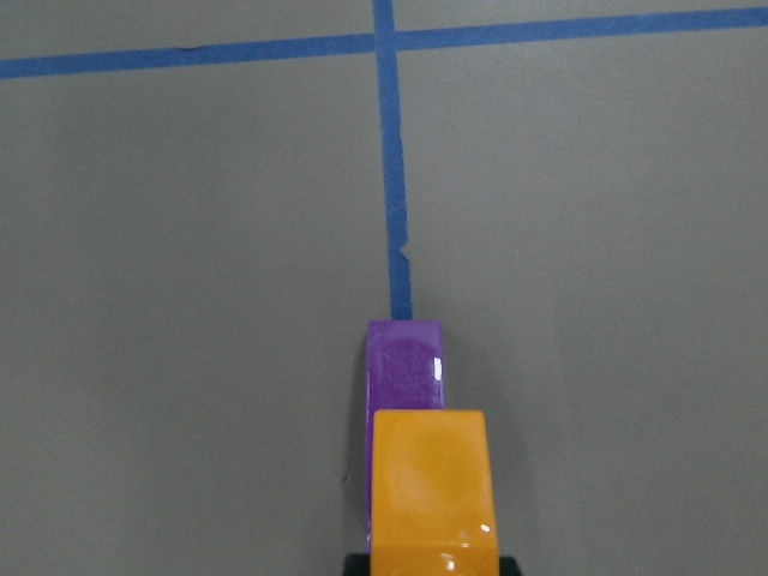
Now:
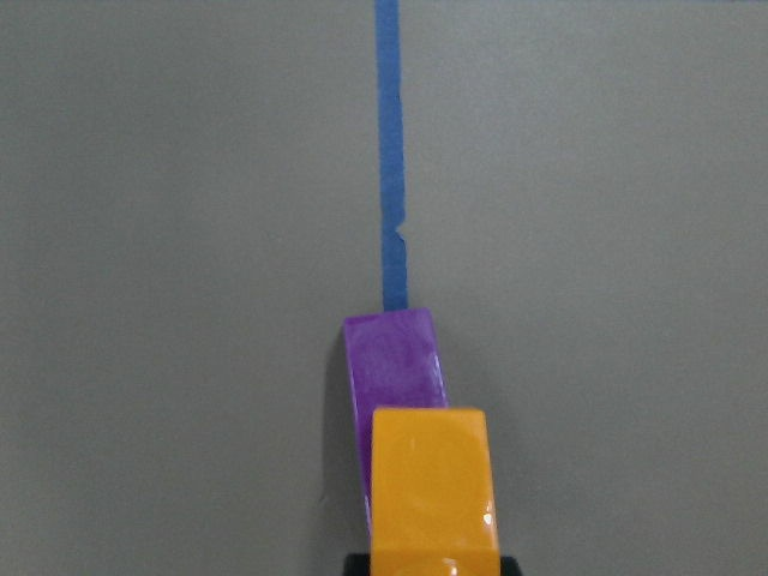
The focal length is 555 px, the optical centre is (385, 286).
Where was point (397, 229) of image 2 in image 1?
[401, 250]
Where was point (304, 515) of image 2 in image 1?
[330, 493]
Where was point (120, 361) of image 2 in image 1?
[176, 368]
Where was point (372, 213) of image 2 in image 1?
[380, 236]
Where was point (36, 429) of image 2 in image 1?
[111, 425]
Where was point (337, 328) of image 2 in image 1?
[353, 335]
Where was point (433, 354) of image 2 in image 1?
[436, 358]
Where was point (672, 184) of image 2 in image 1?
[643, 199]
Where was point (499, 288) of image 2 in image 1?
[491, 297]
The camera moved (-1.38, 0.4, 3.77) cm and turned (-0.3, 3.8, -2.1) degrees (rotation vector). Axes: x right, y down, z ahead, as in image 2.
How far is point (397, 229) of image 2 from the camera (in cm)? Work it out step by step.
In image 1: (401, 250)
Lens distortion: small
Without the rotation = (401, 250) rotated by (0.3, -3.8, 2.1) degrees = (366, 247)
Disparity in x = 366 − 397 = -31 px
Pixels from centre = 366 − 385 = -19 px
Depth = (focal length × move right − pixels from centre × move ahead) ÷ disparity = (555 × (-1.38) − (-19) × 3.77) ÷ (-31) = (-765.9 − (-71.63)) ÷ (-31) = -694.27 ÷ (-31) = 22.4 cm
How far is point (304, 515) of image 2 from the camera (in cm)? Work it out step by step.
In image 1: (330, 493)
Lens distortion: small
Without the rotation = (330, 493) rotated by (0.3, -3.8, 2.1) degrees = (285, 489)
Disparity in y = 489 − 515 = -26 px
Pixels from centre = 489 − 286 = 203 px
Depth = (focal length × move down − pixels from centre × move ahead) ÷ disparity = (555 × 0.4 − 203 × 3.77) ÷ (-26) = (222 − 765.31) ÷ (-26) = -543.31 ÷ (-26) = 20.9 cm
